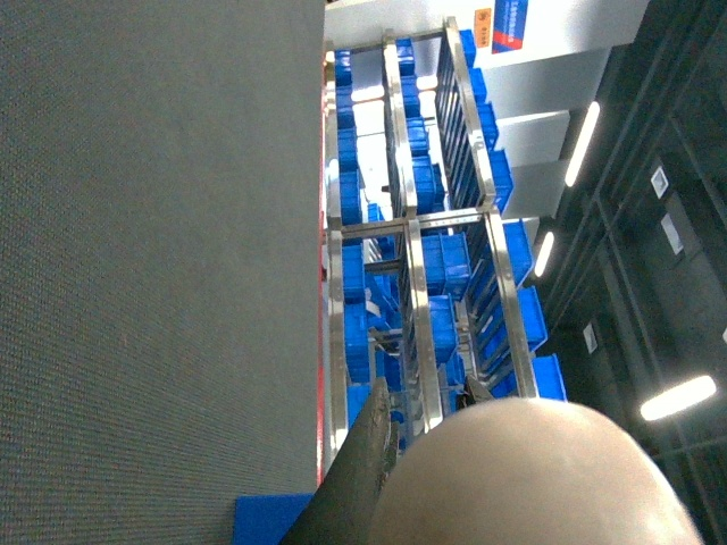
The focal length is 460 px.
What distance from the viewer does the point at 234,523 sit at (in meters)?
0.33

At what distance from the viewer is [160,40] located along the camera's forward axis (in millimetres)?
299

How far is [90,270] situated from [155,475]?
116 millimetres

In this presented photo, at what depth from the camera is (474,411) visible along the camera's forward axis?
0.09 m

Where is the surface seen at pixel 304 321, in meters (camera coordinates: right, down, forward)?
(-0.088, 0.050, 0.583)

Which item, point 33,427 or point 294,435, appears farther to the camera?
point 294,435

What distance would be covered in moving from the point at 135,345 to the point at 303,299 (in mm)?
351

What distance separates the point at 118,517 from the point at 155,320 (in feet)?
0.33

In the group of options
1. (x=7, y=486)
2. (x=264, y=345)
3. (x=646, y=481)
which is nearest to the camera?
(x=646, y=481)

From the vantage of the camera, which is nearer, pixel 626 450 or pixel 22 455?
pixel 626 450

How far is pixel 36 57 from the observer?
0.20m

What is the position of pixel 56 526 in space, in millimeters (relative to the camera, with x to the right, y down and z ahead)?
(-126, 98, 180)

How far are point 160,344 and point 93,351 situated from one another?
0.176ft

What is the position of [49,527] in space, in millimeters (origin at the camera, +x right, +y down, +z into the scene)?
(-127, 96, 177)

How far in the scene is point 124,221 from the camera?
241 mm

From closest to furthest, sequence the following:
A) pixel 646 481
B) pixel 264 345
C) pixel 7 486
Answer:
pixel 646 481
pixel 7 486
pixel 264 345

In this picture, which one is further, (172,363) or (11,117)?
(172,363)

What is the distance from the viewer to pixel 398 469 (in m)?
0.08

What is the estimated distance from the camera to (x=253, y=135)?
46.9 cm

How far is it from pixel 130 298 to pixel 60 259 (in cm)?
4.8

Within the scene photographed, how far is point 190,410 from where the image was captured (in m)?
0.29

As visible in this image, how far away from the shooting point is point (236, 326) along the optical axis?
0.37 meters

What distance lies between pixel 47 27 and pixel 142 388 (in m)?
0.18
